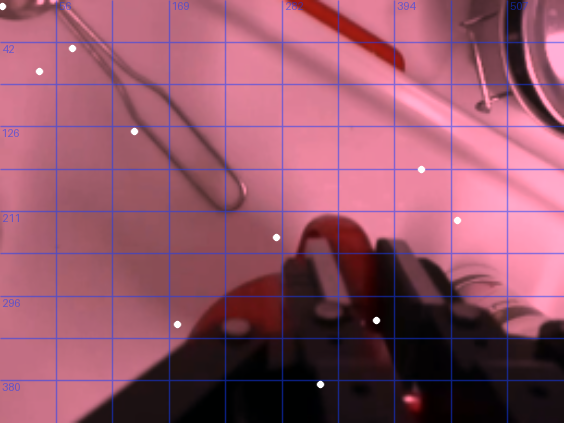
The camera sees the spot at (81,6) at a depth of 23.0 centimetres.
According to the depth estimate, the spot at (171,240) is 26.5 centimetres from the camera.
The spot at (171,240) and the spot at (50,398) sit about 9.1 centimetres from each other.
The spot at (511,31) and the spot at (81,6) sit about 15.3 centimetres from each other.
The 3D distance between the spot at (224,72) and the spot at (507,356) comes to 16.4 centimetres.
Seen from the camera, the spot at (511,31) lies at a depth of 23.0 centimetres.
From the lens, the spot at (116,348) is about 27.6 centimetres away.
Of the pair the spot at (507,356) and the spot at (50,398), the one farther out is the spot at (50,398).
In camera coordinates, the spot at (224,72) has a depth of 24.6 centimetres.
